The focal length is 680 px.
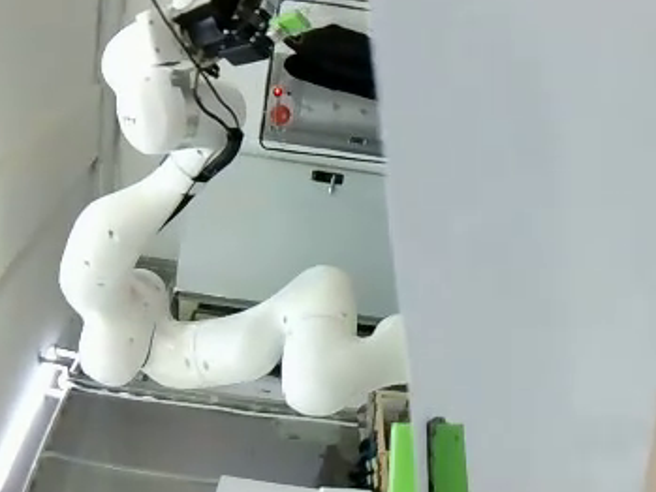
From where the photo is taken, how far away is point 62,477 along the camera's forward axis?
3559 mm

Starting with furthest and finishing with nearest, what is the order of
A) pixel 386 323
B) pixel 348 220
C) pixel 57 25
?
pixel 348 220, pixel 57 25, pixel 386 323

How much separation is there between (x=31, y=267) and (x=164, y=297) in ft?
8.777

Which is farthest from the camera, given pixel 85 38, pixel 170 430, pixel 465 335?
pixel 170 430

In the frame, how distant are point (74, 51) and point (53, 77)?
0.965ft

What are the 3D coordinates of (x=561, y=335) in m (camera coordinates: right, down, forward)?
(0.055, 0.022, 0.154)

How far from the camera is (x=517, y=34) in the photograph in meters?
0.128

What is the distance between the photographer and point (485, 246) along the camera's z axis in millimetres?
137

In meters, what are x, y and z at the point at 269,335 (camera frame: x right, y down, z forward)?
(-0.092, 0.137, 1.044)

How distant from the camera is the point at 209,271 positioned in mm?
5146

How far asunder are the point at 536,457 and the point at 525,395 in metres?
0.022

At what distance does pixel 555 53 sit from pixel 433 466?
0.288ft

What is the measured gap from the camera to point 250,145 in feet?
15.553

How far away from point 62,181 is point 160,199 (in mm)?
3106

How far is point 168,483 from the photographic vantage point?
3.754 metres

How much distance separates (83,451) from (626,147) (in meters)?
4.112

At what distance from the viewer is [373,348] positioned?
3.282ft

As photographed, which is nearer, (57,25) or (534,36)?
(534,36)

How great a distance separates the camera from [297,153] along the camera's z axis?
186.38 inches

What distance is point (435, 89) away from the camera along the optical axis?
0.404 ft

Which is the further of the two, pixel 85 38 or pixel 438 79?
pixel 85 38

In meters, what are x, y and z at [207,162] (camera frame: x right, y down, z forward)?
(-0.171, -0.117, 0.945)

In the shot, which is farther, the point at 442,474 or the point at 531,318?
the point at 531,318
